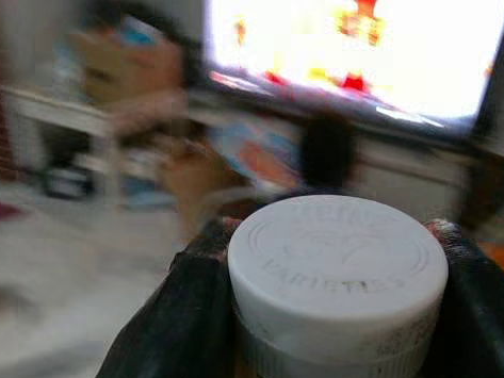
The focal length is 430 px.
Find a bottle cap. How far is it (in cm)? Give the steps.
Location: (339, 277)
Edges: (236, 299), (440, 299)
Span in pixels = 440 - 236 = 204 px
Actual span ~ 3.1 cm
Distance = focal length * actual span / span in pixels = 430 * 3.1 / 204 = 6.5 cm
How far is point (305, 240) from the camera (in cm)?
7.5
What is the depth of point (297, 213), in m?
0.08
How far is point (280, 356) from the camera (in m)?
0.07
